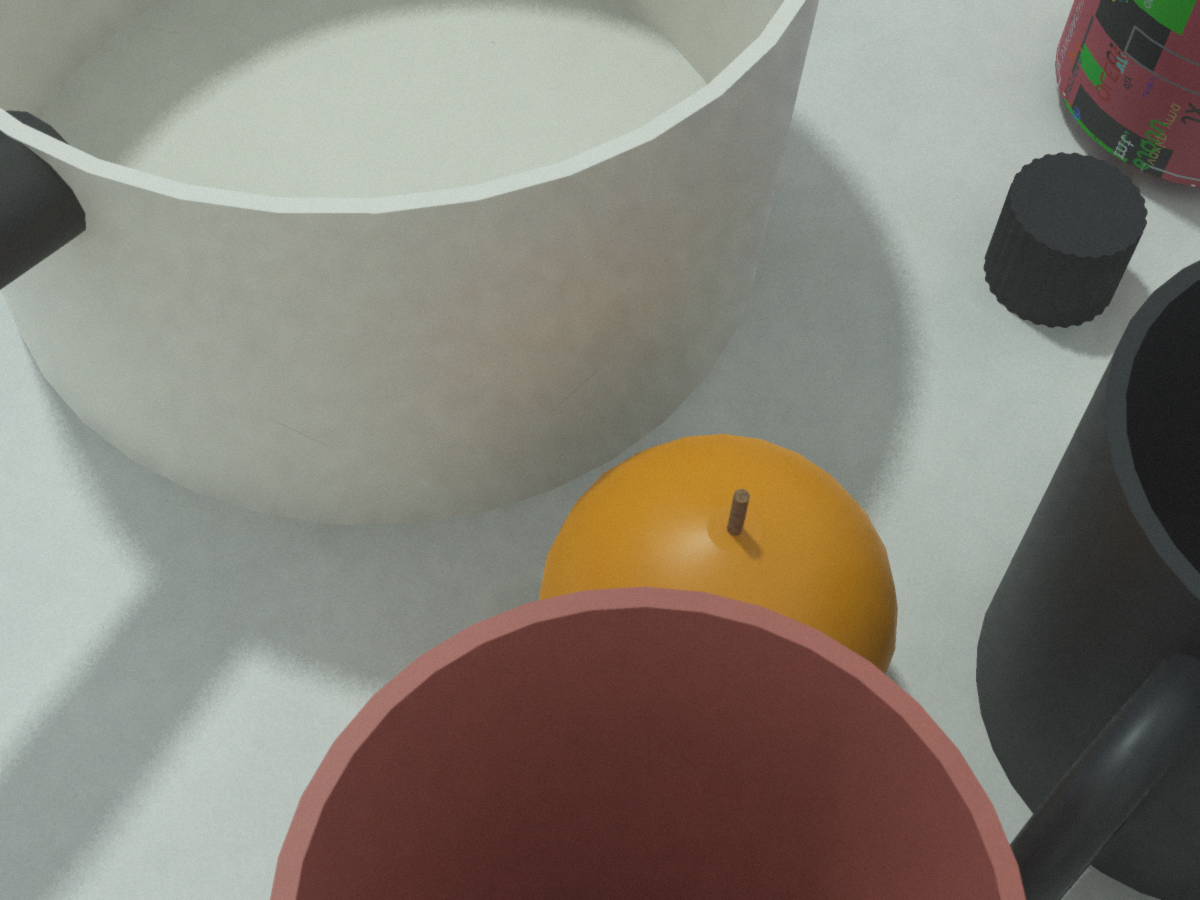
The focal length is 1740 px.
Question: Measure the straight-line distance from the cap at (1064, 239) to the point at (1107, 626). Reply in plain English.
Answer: 0.116 m

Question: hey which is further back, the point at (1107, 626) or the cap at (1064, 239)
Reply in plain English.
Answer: The cap at (1064, 239).

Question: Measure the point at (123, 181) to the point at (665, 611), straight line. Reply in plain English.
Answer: Looks like 0.105 m.

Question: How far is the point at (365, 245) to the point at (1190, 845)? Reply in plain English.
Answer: Estimated: 0.164 m.

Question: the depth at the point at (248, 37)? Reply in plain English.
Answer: It's roughly 0.402 m from the lens.

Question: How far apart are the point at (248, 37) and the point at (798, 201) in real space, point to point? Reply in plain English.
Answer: I get 0.133 m.

